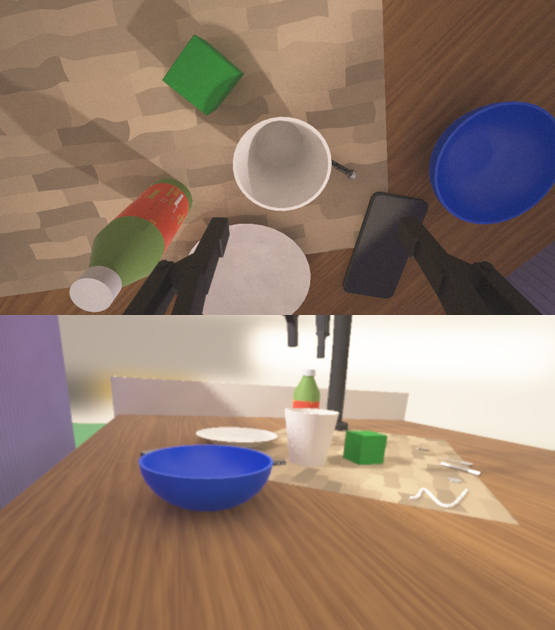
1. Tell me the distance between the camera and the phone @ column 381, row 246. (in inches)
14.3
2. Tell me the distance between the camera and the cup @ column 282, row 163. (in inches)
13.1
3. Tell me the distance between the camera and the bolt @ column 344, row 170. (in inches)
13.0
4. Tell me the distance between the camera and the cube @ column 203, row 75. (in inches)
10.0
